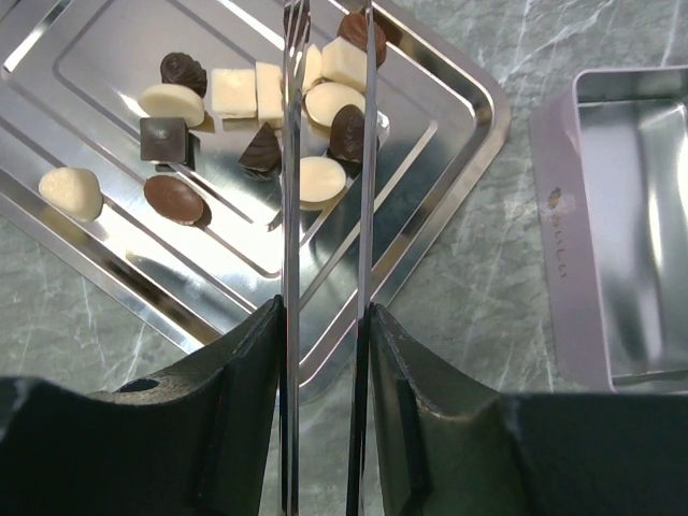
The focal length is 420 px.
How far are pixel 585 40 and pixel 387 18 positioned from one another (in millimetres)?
144

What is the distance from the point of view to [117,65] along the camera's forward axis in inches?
10.66

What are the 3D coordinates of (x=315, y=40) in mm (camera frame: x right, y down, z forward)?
(-18, -148, 281)

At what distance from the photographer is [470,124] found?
28.4cm

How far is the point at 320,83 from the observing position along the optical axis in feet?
0.859

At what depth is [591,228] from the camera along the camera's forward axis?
9.18 inches

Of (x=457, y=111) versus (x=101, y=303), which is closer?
(x=101, y=303)

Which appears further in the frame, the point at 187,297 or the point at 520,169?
the point at 520,169

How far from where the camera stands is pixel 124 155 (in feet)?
0.877

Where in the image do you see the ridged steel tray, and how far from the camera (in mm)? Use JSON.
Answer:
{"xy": [473, 97], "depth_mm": 282}

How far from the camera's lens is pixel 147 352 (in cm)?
26.1

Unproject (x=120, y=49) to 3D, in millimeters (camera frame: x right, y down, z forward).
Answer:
(-145, -138, 272)

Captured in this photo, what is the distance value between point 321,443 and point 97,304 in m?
0.165

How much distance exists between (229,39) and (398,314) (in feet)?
0.699

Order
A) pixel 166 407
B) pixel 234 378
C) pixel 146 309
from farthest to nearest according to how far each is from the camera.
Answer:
pixel 146 309 > pixel 234 378 > pixel 166 407

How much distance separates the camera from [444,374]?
85 mm

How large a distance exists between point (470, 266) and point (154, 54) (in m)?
0.250

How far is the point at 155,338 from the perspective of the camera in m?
0.262
